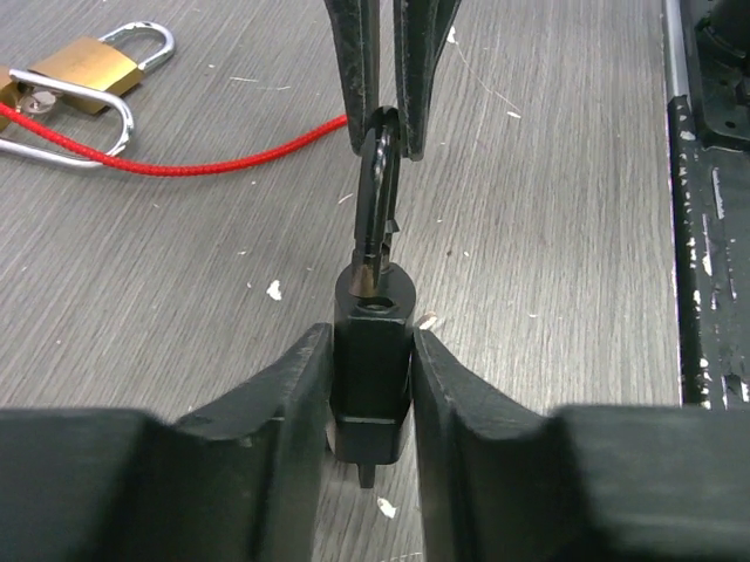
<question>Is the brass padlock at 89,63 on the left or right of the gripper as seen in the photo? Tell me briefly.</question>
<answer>Confirmed: left.</answer>
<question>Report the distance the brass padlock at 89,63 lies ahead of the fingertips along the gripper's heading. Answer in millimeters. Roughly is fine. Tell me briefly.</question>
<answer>Around 182 mm forward.</answer>
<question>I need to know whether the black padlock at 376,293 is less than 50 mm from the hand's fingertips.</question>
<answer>Yes</answer>
